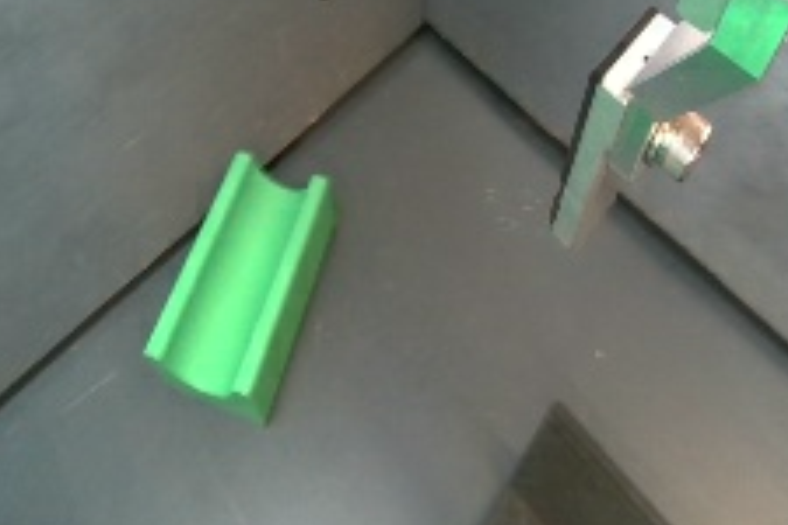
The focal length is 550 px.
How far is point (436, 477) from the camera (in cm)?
27.3
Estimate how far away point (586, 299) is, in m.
0.32
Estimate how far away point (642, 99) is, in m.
0.11
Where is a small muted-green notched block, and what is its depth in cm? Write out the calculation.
Pixel: (243, 281)
Endpoints: (186, 262), (305, 304)
Size in pixels = sqrt((305 - 186)^2 + (304 - 262)^2) = 126 px
Real size ≈ 6.5 cm
Depth = focal length * real size / size in pixels = 550 * 6.5 / 126 = 28.4 cm
